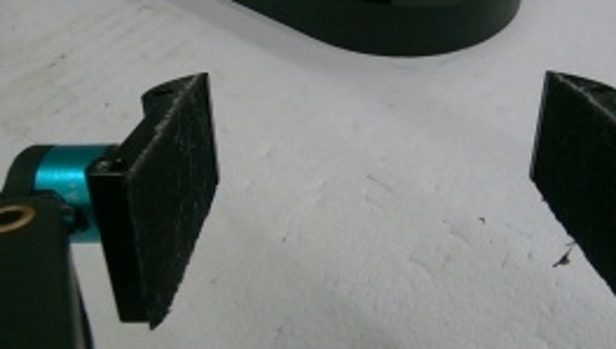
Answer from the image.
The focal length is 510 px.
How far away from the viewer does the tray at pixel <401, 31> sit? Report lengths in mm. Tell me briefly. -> 240 mm or so.
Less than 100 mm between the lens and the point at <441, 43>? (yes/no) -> no
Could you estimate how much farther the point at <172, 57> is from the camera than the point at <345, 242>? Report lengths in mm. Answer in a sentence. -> I'd say 72 mm.
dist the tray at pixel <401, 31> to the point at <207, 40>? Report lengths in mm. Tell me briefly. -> 101 mm or so.
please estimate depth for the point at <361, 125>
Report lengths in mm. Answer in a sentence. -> Its depth is about 222 mm.
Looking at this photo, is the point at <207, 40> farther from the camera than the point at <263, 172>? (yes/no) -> yes
